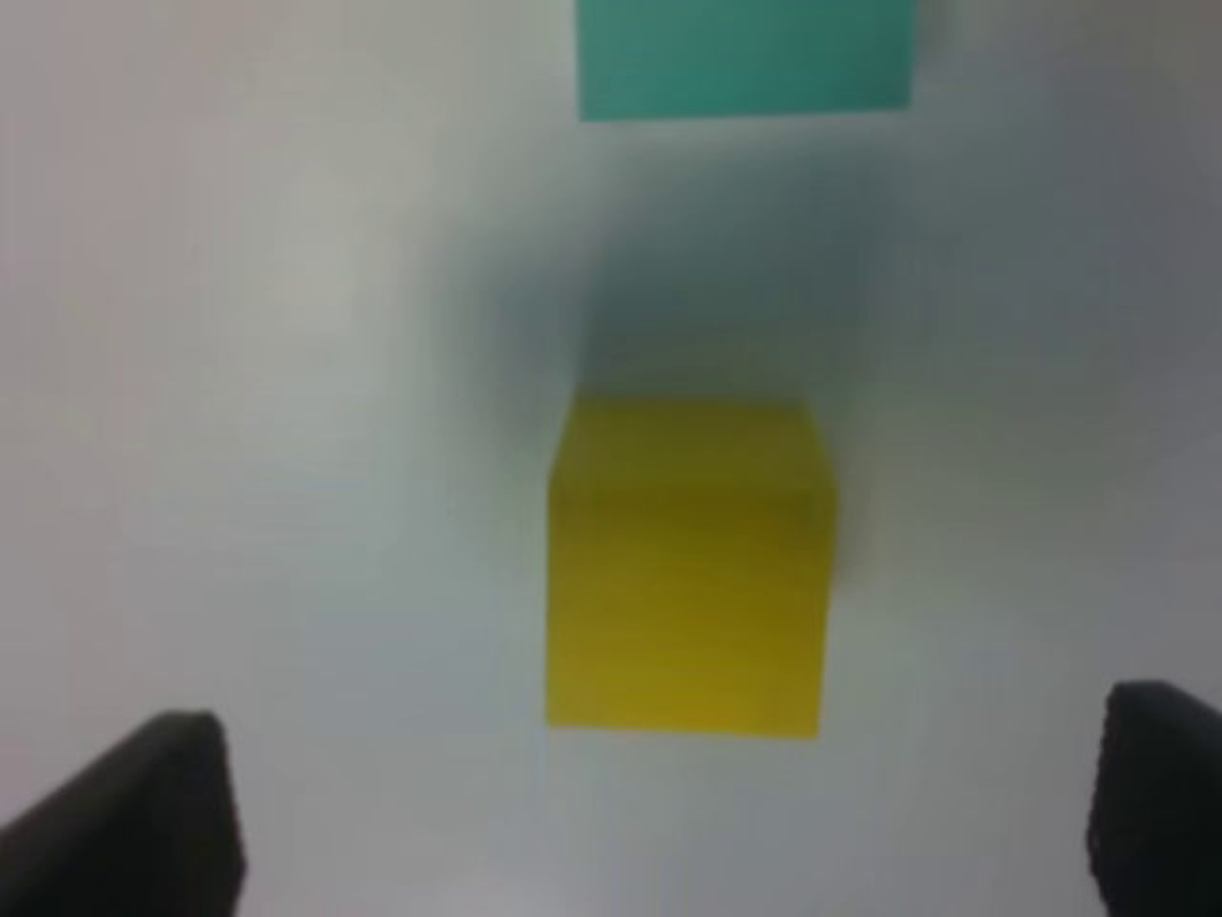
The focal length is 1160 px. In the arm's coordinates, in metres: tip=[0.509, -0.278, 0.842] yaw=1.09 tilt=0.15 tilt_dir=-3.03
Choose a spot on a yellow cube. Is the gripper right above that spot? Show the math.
Yellow cube: at (690, 564)
Where the gripper would land: (650, 588)
Error right in the picture ≈ 0.006 m
Error up in the picture ≈ 0.004 m
Picture right, in the arm's axes = (cos(yaw), sin(yaw)) = (cos(1.09), sin(1.09)) = (0.462, 0.887)
Picture up, in the arm's axes = (-sin(yaw), cos(yaw)) = (-0.887, 0.462)
Move = error right × picture right + error up × picture up = 0.006 × (0.462, 0.887) + 0.004 × (-0.887, 0.462) = (-0.001, 0.007) m
Target = tip + move = (0.509, -0.278) + (-0.001, 0.007) = (0.508, -0.271) m
Distance to move = √((-0.001)² + 0.007²) = 0.007 m
Lined up (within 0.02 m)? 0.007 < 0.02, so yes
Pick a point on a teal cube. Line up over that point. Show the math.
Teal cube: at (745, 54)
Where the gripper would land: (650, 588)
Error right in the picture ≈ 0.010 m
Error up in the picture ≈ 0.070 m
Picture right, in the arm's axes = (cos(yaw), sin(yaw)) = (cos(1.09), sin(1.09)) = (0.462, 0.887)
Picture up, in the arm's axes = (-sin(yaw), cos(yaw)) = (-0.887, 0.462)
Move = error right × picture right + error up × picture up = 0.010 × (0.462, 0.887) + 0.070 × (-0.887, 0.462) = (-0.057, 0.041) m
Target = tip + move = (0.509, -0.278) + (-0.057, 0.041) = (0.452, -0.237) m
Distance to move = √((-0.057)² + 0.041²) = 0.070 m
Lined up before the move (within 0.02 m)? 0.070 ≥ 0.02, so no
